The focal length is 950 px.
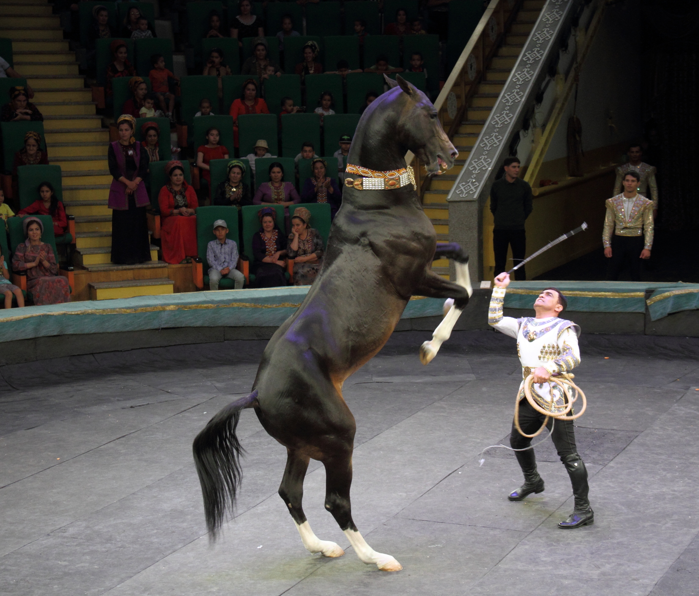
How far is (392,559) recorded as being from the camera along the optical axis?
4.91 m

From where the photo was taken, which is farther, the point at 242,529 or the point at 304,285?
the point at 304,285

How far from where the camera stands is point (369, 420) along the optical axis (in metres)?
7.57

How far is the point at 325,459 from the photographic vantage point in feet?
15.7

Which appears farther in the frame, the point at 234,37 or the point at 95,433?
the point at 234,37

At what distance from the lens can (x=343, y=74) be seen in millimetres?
14148

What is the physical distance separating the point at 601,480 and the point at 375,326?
232 centimetres

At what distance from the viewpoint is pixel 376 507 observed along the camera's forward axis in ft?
19.1

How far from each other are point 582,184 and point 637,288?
582cm

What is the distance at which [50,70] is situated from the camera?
1428 centimetres

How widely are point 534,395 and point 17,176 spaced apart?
785 cm

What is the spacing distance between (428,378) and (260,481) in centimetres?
285

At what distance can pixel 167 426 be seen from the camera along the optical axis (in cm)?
751

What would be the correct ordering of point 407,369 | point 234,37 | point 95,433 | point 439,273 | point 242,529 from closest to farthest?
point 242,529 → point 95,433 → point 407,369 → point 439,273 → point 234,37

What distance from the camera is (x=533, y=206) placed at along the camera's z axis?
12938 millimetres

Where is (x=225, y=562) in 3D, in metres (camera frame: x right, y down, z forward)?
(-0.67, 1.42, 5.09)

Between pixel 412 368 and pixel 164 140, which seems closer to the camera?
pixel 412 368

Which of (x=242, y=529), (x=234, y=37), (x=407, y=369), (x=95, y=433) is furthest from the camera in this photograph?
(x=234, y=37)

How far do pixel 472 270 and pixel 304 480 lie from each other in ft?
16.9

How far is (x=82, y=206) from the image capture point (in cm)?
1249

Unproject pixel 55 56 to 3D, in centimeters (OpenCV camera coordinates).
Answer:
(-450, -369, 1447)

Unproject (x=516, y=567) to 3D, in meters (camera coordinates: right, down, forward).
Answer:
(0.87, 1.40, 4.91)

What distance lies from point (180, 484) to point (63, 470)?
0.92 meters
